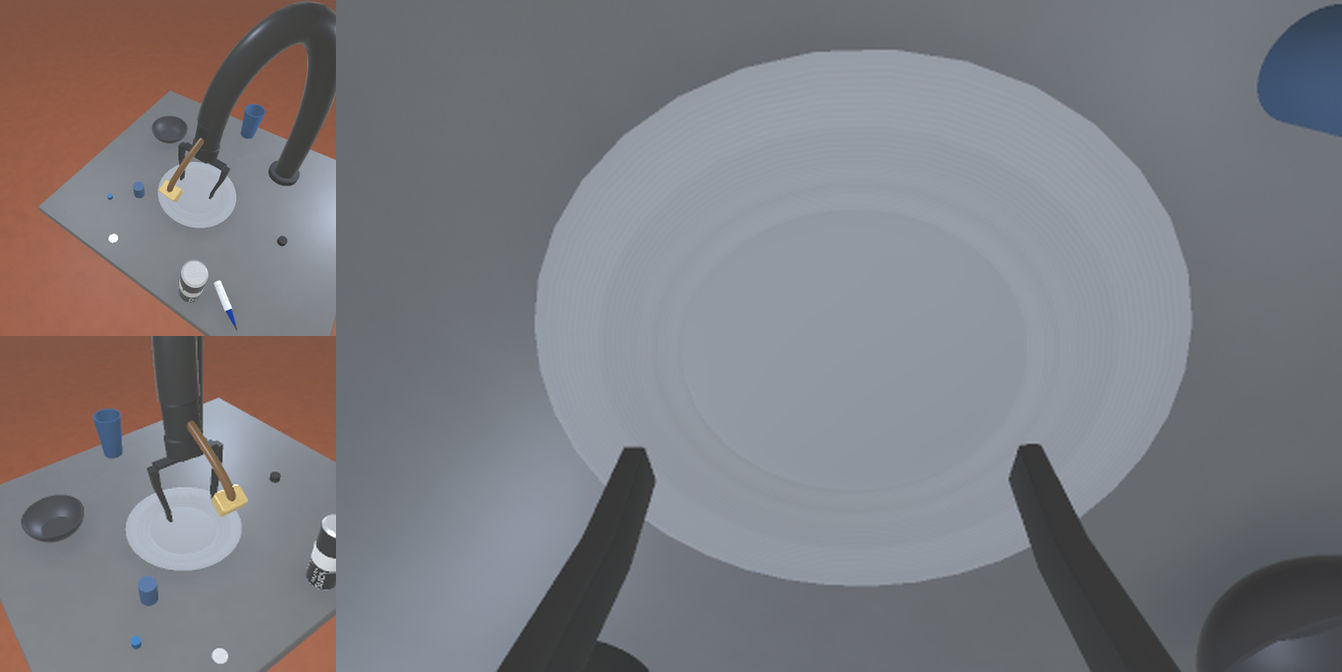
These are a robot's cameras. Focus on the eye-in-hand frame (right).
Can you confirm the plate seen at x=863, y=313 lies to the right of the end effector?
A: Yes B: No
A
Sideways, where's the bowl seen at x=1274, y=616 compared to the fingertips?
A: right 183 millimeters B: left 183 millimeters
A
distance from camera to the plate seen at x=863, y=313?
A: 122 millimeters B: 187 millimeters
B
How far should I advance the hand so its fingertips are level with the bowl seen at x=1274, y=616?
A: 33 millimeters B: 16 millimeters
B
